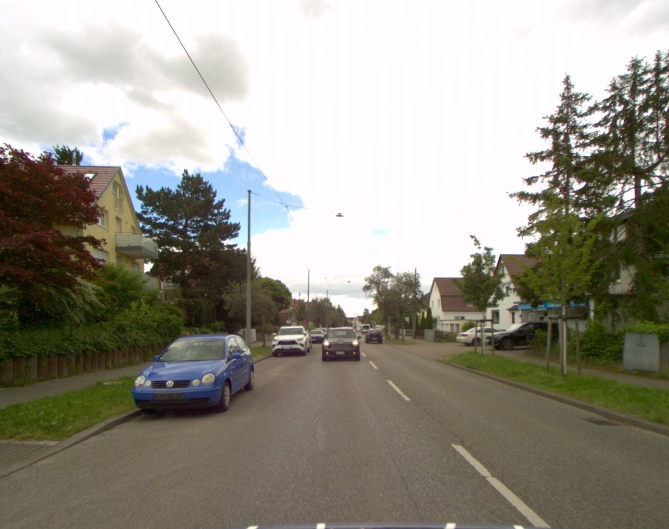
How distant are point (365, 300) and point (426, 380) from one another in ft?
125

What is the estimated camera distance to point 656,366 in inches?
428

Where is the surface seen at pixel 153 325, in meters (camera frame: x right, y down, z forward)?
(-8.21, 2.76, 16.86)

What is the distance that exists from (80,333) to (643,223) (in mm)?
23194

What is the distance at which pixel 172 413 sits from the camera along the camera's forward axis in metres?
6.12

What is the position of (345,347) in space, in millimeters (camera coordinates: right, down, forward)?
(478, 3935, 17877)

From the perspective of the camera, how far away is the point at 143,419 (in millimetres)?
6608

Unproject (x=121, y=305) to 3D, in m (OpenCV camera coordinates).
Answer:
(-10.32, 2.01, 18.18)

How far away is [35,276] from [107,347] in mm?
3454

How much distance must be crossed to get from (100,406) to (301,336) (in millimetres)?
14493

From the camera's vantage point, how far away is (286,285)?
56922mm

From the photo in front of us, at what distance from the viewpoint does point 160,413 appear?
6.08 m

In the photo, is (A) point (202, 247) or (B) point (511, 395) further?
(A) point (202, 247)

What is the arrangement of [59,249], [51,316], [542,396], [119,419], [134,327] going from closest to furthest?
[119,419], [542,396], [59,249], [51,316], [134,327]

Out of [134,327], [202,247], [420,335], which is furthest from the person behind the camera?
[420,335]

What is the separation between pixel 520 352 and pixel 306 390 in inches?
665

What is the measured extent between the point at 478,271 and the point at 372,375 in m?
7.08

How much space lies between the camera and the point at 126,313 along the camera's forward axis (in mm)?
18643

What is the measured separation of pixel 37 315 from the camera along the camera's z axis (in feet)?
44.9

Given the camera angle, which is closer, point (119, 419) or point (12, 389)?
point (119, 419)

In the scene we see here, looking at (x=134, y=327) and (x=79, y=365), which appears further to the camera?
(x=134, y=327)

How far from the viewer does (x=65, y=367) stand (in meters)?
11.1

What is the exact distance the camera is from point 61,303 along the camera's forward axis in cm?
1357
